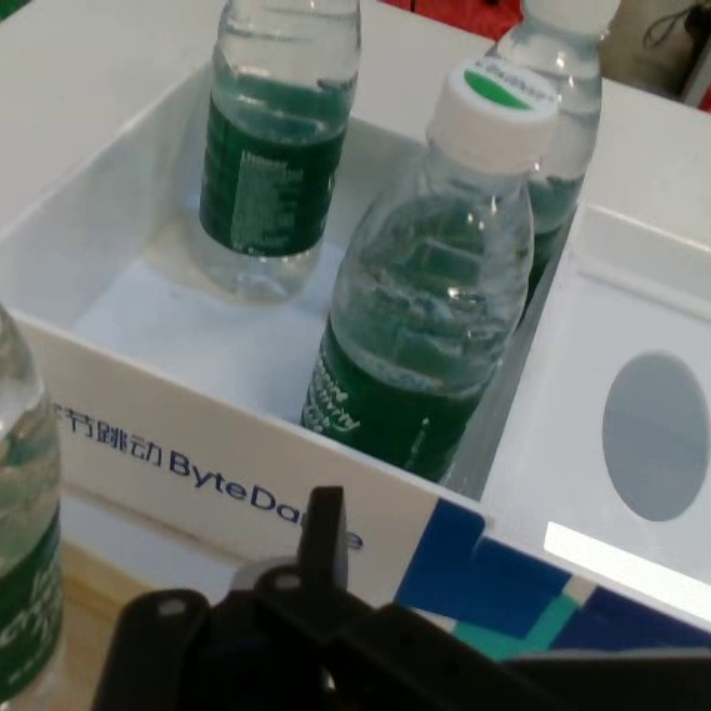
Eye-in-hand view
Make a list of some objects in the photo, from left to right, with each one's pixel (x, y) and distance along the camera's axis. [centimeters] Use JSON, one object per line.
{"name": "green label water bottle", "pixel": [283, 91], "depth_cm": 35.9}
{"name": "green label water bottle", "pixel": [430, 291], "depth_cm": 26.3}
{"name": "green label water bottle", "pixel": [559, 40], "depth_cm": 32.0}

